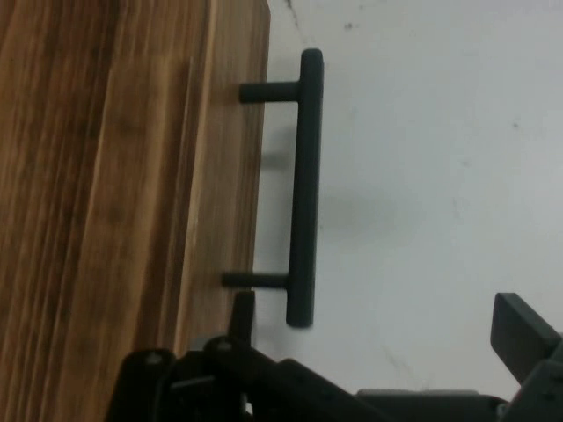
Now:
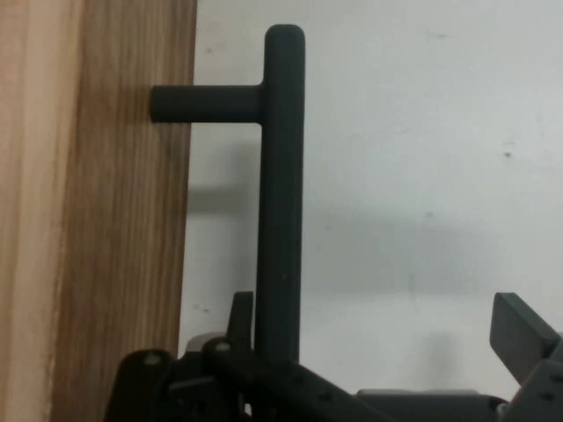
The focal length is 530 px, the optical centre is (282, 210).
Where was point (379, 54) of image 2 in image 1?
[433, 67]
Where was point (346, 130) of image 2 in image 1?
[411, 114]
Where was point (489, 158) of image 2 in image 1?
[507, 128]
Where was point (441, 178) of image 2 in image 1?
[475, 142]
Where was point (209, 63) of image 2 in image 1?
hidden
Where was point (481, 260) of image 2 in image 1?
[502, 192]
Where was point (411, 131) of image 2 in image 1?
[454, 113]
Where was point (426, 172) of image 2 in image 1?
[465, 138]
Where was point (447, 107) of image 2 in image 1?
[478, 98]
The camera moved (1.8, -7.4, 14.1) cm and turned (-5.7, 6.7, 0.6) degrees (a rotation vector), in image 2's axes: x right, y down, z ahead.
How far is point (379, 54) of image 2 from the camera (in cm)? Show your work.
Match in image 1: (433, 67)
Lens distortion: small
With the camera's turn undone = (433, 67) rotated by (5.7, -6.7, -0.6) degrees = (370, 12)
Shift in y = 12 − 54 = -42 px
Pixels from centre = 12 − 210 = -198 px
Depth = (focal length × move down − pixels from centre × move ahead) / shift = (530 × (-7.4) − (-198) × 14.1) / (-42) = (-3922 − (-2791.8)) / (-42) = -1130.2 / (-42) = 26.9 cm
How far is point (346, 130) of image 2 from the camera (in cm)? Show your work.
Match in image 1: (411, 114)
Lens distortion: small
With the camera's turn undone = (411, 114) rotated by (5.7, -6.7, -0.6) degrees = (348, 60)
Shift in y = 60 − 130 = -70 px
Pixels from centre = 60 − 210 = -150 px
Depth = (focal length × move down − pixels from centre × move ahead) / shift = (530 × (-7.4) − (-150) × 14.1) / (-70) = (-3922 − (-2115)) / (-70) = -1807 / (-70) = 25.8 cm
